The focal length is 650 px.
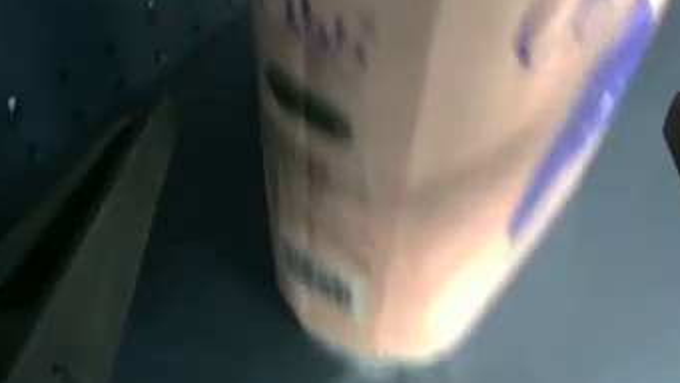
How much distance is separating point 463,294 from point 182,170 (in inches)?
5.84

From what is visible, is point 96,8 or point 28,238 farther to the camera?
point 96,8

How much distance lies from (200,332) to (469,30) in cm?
17.7

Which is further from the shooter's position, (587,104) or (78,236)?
(587,104)

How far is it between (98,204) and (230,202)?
0.619 feet

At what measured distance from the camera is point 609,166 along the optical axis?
0.294 m

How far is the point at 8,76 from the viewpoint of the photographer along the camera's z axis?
0.847ft

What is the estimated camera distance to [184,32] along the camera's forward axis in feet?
1.086

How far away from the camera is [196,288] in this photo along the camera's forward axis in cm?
26.3

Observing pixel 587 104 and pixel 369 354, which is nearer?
pixel 587 104

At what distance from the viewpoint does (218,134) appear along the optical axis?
1.022 ft

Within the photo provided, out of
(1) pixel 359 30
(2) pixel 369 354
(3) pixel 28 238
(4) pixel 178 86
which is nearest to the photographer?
(3) pixel 28 238

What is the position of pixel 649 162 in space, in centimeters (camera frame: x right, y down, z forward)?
(14.3, -1.3, 29.5)

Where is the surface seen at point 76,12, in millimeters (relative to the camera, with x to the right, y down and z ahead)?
(-108, -73, 269)

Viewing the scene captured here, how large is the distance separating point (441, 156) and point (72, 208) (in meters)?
0.075

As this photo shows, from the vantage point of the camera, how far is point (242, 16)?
36.3 cm

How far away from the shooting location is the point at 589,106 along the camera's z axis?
7.22 inches

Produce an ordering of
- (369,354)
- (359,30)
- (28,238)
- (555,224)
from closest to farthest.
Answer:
(28,238) → (359,30) → (369,354) → (555,224)

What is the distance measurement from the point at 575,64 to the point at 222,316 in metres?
0.167

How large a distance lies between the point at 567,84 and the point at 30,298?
11.5 cm

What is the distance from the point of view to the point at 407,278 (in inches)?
7.32

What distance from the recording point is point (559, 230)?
0.275 metres

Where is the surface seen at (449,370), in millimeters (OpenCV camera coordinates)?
(40, 64, 241)
